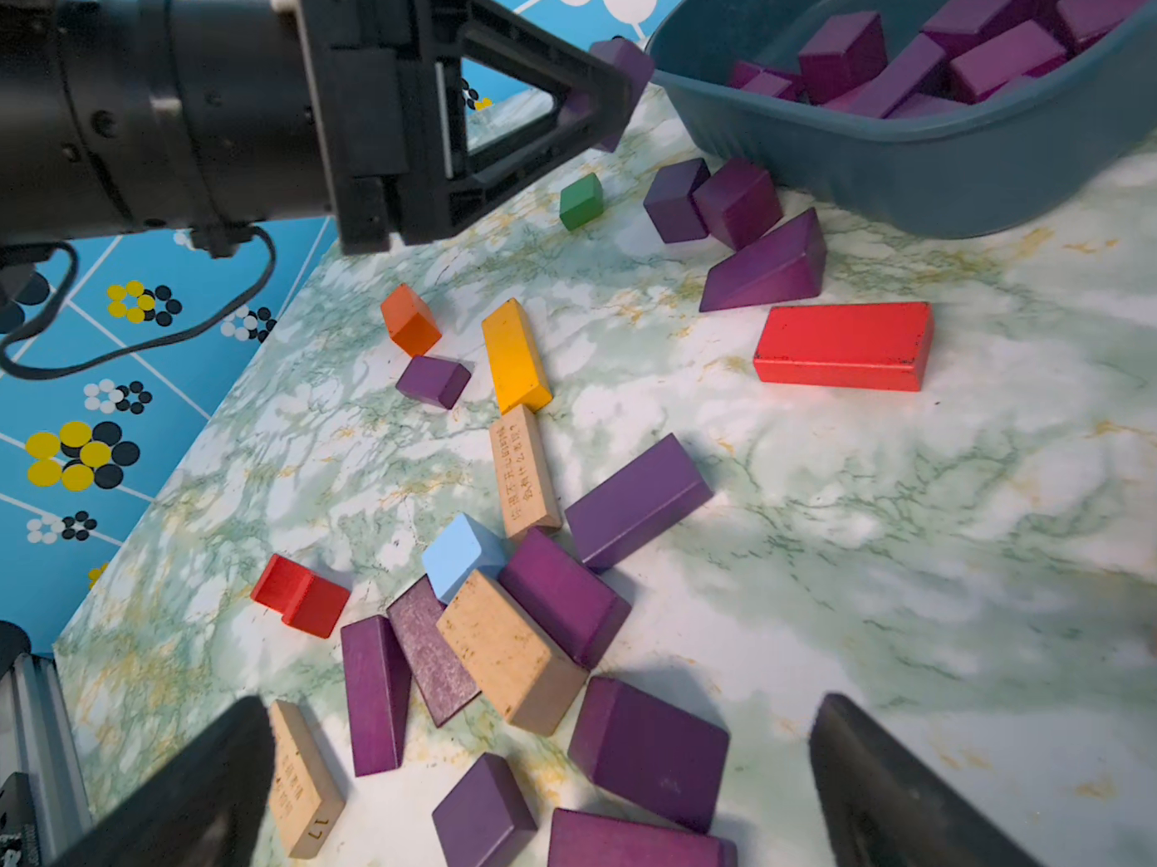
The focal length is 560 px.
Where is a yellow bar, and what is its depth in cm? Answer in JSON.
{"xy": [508, 342], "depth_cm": 34.9}
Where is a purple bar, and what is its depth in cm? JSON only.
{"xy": [658, 491], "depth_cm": 23.2}
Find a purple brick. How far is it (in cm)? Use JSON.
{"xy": [487, 826], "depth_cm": 19.8}
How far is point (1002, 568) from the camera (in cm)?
16.7
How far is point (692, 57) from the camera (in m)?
0.36
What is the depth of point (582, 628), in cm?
21.8
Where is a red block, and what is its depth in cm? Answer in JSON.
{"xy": [824, 345], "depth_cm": 22.3}
